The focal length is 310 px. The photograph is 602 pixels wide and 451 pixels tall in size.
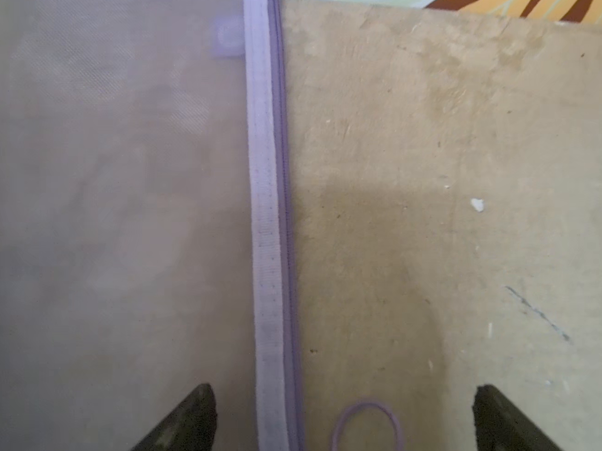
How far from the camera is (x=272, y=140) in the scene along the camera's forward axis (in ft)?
0.40

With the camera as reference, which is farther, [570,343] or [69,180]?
[69,180]

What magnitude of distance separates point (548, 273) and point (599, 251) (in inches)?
1.04

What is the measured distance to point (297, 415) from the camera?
9.9cm

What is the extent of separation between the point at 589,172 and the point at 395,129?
91mm

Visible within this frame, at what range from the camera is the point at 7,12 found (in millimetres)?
148

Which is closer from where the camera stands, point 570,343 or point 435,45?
point 570,343

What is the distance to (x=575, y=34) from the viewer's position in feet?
0.47

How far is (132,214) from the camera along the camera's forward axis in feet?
0.40

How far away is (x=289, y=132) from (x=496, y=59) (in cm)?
10.8

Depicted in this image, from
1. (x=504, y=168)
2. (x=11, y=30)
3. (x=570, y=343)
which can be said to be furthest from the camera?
(x=11, y=30)

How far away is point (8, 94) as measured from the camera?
0.450 ft

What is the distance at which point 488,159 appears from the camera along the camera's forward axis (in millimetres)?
125

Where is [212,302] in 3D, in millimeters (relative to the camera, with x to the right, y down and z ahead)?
(-30, 25, 113)

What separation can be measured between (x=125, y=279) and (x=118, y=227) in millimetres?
18

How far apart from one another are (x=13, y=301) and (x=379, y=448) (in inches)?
5.06

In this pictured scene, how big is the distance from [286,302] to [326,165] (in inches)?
2.11

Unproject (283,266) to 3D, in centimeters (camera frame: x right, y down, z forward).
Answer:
(-0.5, 1.4, 11.1)

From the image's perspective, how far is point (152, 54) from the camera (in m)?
0.14

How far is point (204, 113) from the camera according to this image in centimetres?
13.2

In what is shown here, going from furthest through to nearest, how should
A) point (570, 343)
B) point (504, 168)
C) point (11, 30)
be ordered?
point (11, 30)
point (504, 168)
point (570, 343)

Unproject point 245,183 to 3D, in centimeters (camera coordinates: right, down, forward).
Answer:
(-2.0, -1.5, 12.4)

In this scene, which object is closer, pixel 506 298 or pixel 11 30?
pixel 506 298
